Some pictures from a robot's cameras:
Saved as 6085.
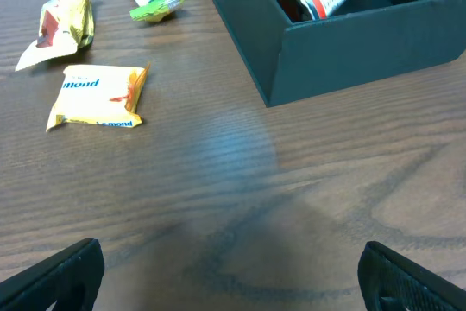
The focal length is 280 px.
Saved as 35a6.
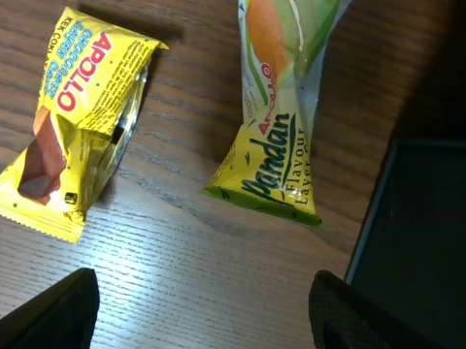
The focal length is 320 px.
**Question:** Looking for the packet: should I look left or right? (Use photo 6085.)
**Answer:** Left

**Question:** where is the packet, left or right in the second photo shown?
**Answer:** Left

